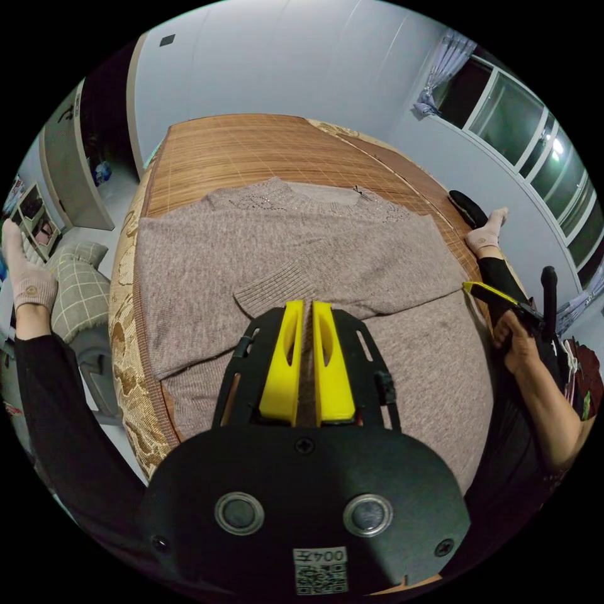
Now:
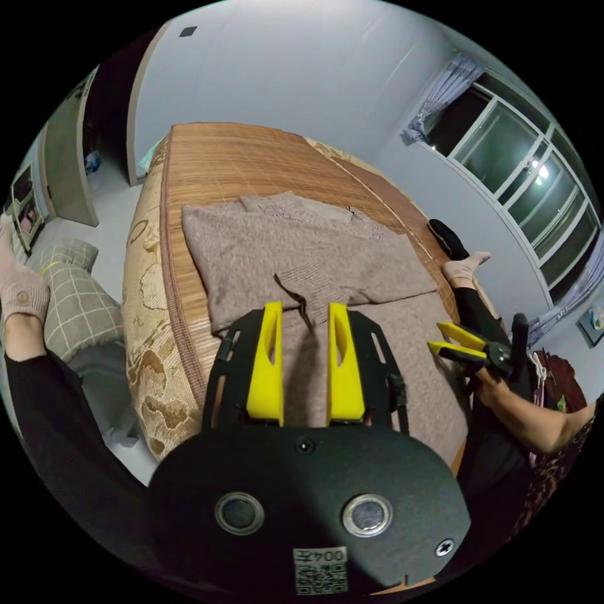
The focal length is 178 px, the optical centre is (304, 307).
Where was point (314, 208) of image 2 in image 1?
[308, 191]
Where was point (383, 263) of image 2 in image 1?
[400, 255]
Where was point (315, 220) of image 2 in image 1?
[306, 206]
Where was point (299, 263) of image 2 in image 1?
[273, 271]
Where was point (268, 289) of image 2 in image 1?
[223, 316]
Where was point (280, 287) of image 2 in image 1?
[240, 312]
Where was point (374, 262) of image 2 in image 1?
[388, 253]
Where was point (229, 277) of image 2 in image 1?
[176, 305]
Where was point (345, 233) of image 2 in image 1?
[348, 218]
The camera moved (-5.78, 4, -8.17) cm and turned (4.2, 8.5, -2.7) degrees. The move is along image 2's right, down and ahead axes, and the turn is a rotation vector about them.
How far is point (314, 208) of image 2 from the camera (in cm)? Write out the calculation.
Same point in image 1: (308, 191)
Lens distortion: too large to triangulate
Depth ≈ 41.7 cm
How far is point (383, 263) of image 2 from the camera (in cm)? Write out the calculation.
Same point in image 1: (400, 255)
Lens distortion: too large to triangulate
Depth ≈ 40.2 cm
